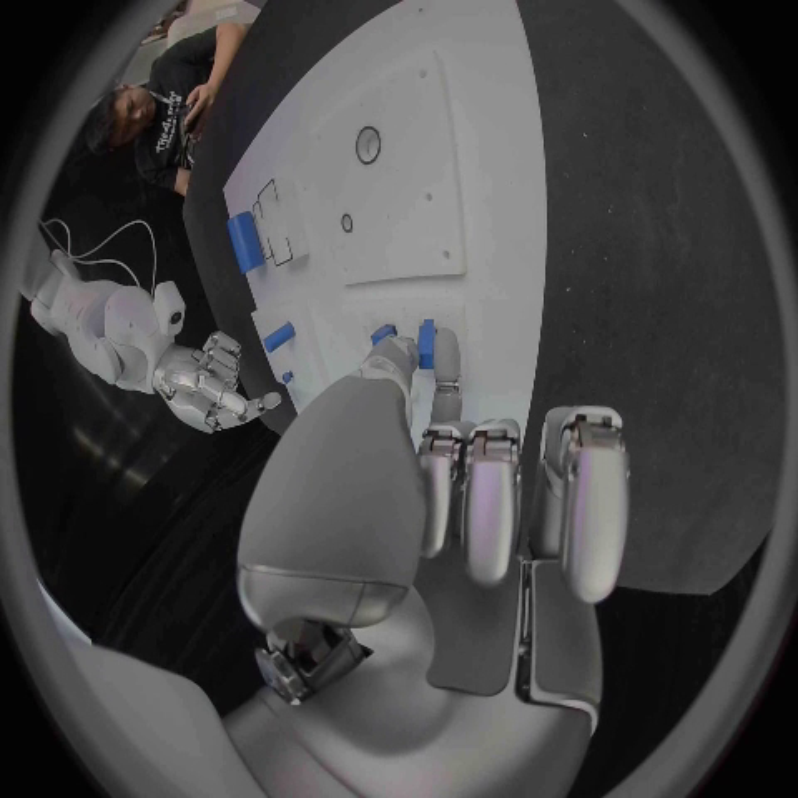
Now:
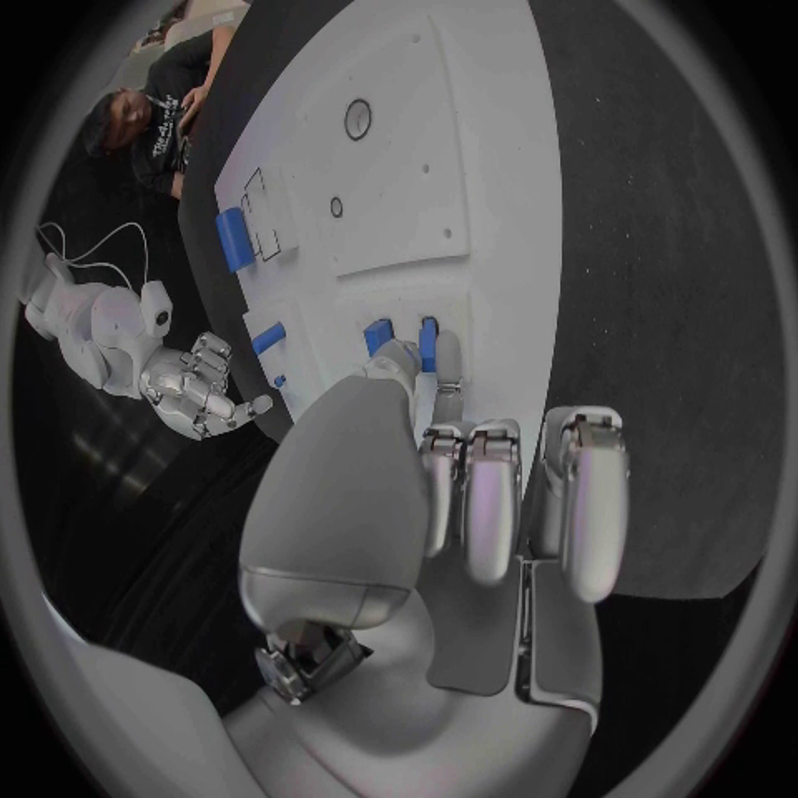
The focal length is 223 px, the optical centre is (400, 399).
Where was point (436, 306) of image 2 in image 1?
[436, 315]
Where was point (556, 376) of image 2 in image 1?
[540, 380]
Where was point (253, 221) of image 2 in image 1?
[265, 227]
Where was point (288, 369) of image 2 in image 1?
[296, 367]
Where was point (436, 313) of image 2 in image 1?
[435, 318]
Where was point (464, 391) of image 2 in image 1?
[462, 390]
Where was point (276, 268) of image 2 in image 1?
[287, 272]
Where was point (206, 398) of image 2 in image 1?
[222, 394]
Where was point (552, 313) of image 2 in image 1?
[537, 325]
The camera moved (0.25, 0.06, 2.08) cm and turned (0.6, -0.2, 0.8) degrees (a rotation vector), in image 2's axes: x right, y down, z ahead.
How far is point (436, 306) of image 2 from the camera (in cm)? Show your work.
In image 1: (436, 315)
Lens distortion: too large to triangulate
Depth by eye: about 13.3 cm
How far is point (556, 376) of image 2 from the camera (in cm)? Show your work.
In image 1: (540, 380)
Lens distortion: too large to triangulate
Depth by eye: about 12.2 cm
